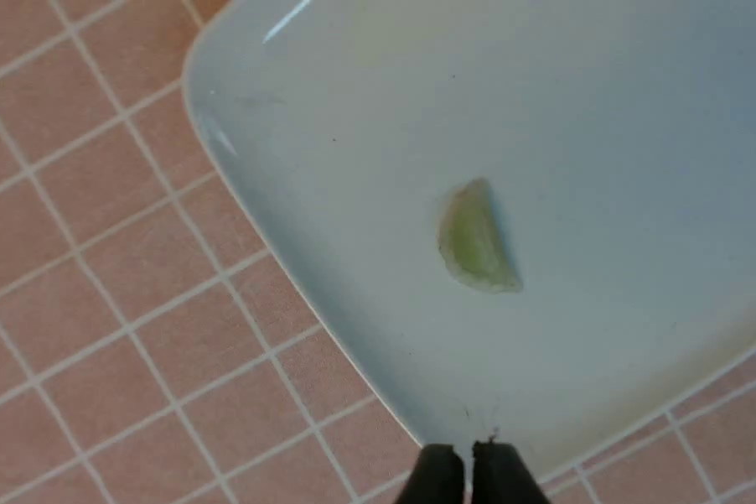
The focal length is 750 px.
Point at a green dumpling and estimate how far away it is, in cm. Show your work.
Position in the image: (468, 236)
Endpoints: (455, 191), (488, 292)
Apparent size = sqrt((488 - 455)^2 + (292 - 191)^2) = 106 px
Physical size: about 4.5 cm
Distance from the camera = focal length * physical size / apparent size = 750 * 4.5 / 106 = 31.8 cm
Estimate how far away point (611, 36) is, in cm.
31.3
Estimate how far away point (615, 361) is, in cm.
33.3
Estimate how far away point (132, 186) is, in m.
0.32
